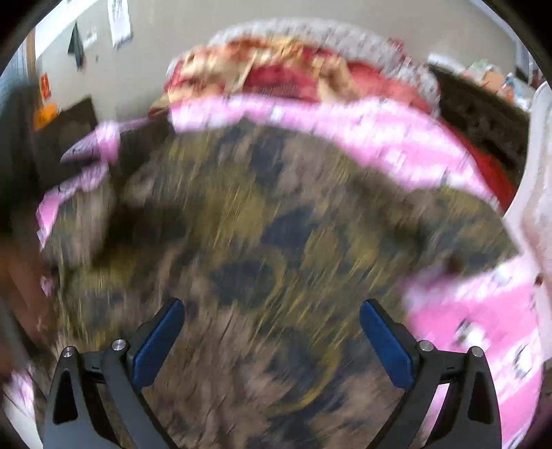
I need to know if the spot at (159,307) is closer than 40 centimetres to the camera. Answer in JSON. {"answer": true}
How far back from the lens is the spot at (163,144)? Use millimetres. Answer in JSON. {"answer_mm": 279}
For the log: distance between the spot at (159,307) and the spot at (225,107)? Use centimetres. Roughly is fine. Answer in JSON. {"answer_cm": 45}
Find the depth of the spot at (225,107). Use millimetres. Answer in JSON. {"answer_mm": 419}
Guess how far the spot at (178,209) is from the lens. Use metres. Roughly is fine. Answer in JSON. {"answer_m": 0.24}
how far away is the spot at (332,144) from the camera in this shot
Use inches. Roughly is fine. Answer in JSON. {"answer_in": 11}
